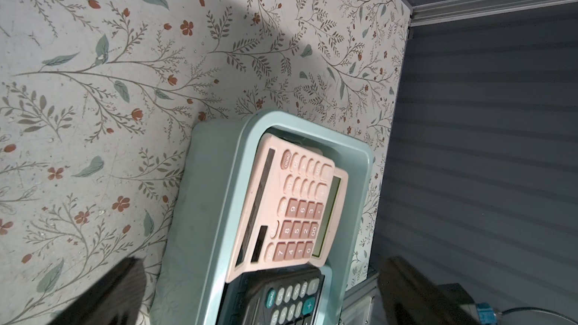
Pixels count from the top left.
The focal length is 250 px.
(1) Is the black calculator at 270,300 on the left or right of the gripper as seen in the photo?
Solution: Right
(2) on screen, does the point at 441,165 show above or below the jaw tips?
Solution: Above
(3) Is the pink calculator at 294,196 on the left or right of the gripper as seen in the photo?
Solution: Right
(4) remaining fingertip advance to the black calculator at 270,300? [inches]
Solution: Approximately 3 inches
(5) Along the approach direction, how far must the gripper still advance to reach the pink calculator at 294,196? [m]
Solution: Approximately 0.14 metres
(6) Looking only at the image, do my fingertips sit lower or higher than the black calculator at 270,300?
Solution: Higher
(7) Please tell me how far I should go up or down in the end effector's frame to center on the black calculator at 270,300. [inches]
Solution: 7 inches down
